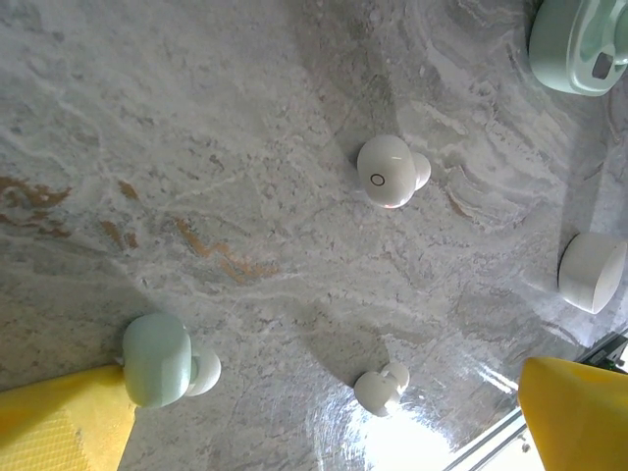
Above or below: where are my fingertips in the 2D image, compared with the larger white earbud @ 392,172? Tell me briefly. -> In the 2D image, the fingertips are below the larger white earbud @ 392,172.
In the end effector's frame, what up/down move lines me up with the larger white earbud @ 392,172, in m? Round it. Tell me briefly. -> You'd move 0.04 metres up.
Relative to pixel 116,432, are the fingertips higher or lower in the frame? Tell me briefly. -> The fingertips are higher in the frame.
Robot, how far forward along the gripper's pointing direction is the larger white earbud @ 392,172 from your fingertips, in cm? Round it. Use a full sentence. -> The fingertips would draw even with the larger white earbud @ 392,172 after a forward move of 3 centimetres.
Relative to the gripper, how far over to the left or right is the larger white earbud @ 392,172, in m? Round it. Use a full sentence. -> Compared with the fingertips, the larger white earbud @ 392,172 sits off to the side by 0.02 metres to the right.
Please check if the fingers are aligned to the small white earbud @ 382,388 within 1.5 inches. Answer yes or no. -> no
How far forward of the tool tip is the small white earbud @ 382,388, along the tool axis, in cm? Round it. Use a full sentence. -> The gripper's remaining advance to be level with the small white earbud @ 382,388 is 4 centimetres.
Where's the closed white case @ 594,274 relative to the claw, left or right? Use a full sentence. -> Relative to my fingers, the closed white case @ 594,274 is on my right.
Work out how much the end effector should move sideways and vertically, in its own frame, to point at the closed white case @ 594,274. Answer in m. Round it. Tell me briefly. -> It's 0.17 metres to the right and 0.05 metres down.
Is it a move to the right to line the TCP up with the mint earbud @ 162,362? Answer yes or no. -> no
